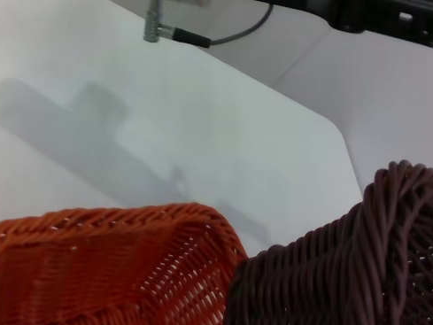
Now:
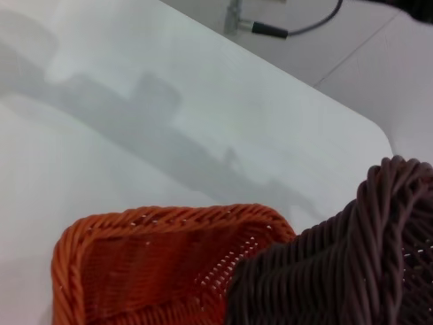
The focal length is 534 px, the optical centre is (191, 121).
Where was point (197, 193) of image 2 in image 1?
[141, 196]
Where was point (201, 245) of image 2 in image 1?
[135, 248]
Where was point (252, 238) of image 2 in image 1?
[191, 239]
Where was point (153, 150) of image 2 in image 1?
[94, 153]
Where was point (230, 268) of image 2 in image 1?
[170, 272]
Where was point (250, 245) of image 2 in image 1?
[189, 247]
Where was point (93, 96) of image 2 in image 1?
[28, 98]
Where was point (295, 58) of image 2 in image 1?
[252, 59]
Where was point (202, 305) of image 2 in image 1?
[142, 311]
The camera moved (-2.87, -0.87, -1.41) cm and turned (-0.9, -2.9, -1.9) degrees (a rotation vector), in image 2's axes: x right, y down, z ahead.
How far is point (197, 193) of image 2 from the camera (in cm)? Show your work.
In image 1: (141, 196)
Lens distortion: small
Without the rotation = (141, 196) rotated by (0.9, 2.9, 1.9) degrees = (166, 186)
Parallax in x = 166 - 197 = -31 px
Pixels from centre = 166 - 191 = -25 px
Depth = (focal length * move right - pixels from centre * move ahead) / parallax = (534 * (-2.87) - (-25) * (-1.41)) / (-31) = (-1532.58 - 35.25) / (-31) = -1567.83 / (-31) = 50.6 cm
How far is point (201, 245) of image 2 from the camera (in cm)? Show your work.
In image 1: (135, 248)
Lens distortion: small
Without the rotation = (135, 248) rotated by (0.9, 2.9, 1.9) degrees = (158, 237)
Parallax in x = 158 - 201 = -43 px
Pixels from centre = 158 - 191 = -33 px
Depth = (focal length * move right - pixels from centre * move ahead) / parallax = (534 * (-2.87) - (-33) * (-1.41)) / (-43) = (-1532.58 - 46.53) / (-43) = -1579.11 / (-43) = 36.7 cm
